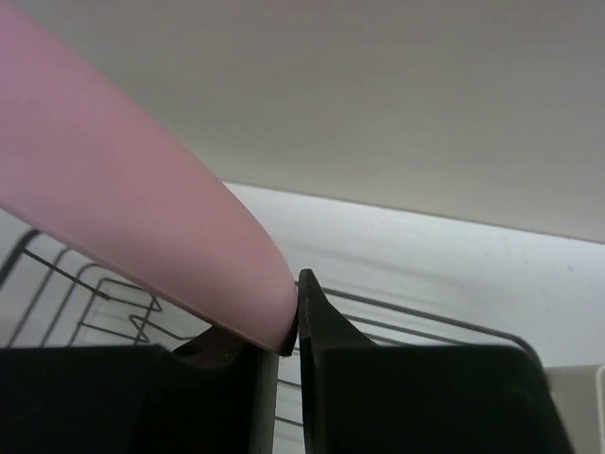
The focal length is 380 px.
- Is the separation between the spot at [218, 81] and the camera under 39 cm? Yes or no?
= yes
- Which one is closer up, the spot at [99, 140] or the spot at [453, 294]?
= spot at [99, 140]
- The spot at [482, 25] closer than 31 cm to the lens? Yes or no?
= yes
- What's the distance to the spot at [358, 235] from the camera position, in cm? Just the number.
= 40.4
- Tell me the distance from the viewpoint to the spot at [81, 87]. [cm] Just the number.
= 6.3
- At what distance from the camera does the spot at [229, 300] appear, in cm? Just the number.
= 8.0
